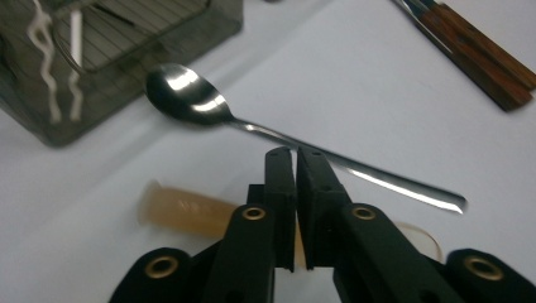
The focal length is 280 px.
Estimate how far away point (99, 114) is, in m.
0.152
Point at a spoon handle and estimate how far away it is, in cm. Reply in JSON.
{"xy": [436, 197], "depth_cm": 14.5}
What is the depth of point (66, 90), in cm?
12.9
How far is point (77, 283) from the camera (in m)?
0.116
